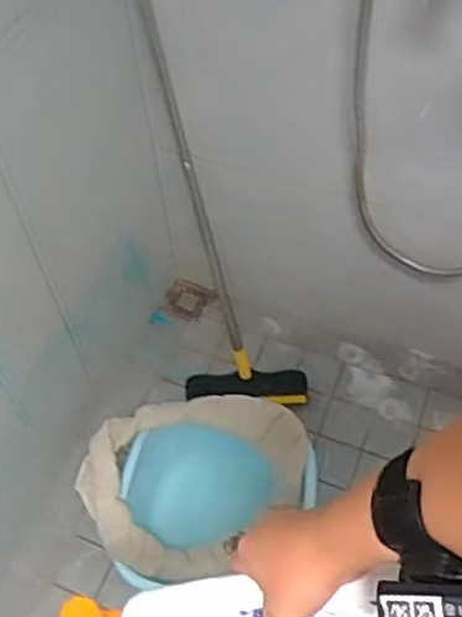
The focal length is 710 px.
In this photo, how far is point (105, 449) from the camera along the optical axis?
3.651ft

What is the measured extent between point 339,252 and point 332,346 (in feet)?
0.98

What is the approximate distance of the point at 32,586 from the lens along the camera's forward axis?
3.848 feet

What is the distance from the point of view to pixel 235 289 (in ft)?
4.66

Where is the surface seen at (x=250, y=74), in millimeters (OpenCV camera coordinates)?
(31, -362, 1075)

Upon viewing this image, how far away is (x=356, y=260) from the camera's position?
1.24 m

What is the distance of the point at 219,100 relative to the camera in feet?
3.68

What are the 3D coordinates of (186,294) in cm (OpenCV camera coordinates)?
(-9.6, -3.2, 154.5)

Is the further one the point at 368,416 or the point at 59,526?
the point at 368,416

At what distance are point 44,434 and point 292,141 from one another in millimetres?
625

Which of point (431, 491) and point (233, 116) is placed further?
point (233, 116)

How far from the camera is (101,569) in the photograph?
1.21 meters

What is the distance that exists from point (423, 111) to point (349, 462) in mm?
648

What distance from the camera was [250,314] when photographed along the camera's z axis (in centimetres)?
146.3

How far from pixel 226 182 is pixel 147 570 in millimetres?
632

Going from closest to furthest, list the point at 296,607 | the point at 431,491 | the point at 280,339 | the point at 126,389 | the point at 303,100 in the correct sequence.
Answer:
the point at 431,491 < the point at 296,607 < the point at 303,100 < the point at 126,389 < the point at 280,339

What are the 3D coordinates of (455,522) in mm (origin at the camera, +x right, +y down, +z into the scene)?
(120, 114, 395)

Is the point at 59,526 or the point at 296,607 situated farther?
the point at 59,526

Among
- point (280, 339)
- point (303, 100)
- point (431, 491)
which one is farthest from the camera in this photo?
point (280, 339)

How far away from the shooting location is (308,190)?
3.977 ft

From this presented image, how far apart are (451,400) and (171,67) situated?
0.77 meters

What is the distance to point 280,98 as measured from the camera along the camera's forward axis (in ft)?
3.59

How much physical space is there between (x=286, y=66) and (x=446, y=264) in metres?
0.41
